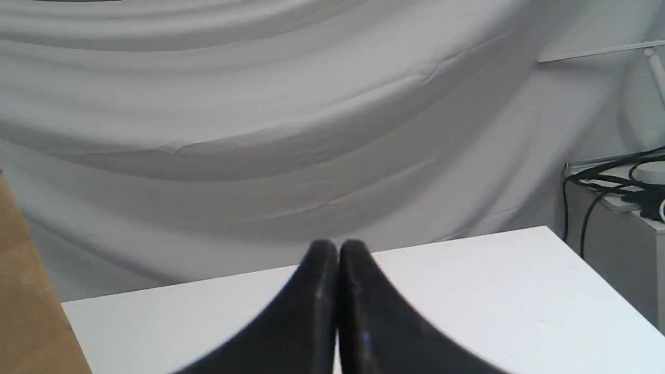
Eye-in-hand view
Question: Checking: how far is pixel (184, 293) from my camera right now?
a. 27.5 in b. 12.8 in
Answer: a.

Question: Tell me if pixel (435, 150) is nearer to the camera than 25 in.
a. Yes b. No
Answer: b.

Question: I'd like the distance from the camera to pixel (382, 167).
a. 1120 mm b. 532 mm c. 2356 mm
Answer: a.

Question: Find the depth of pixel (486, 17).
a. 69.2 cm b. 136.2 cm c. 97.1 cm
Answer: c.

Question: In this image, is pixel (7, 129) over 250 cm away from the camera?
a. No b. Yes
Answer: a.

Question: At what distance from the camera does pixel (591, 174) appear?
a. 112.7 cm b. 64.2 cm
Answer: a.

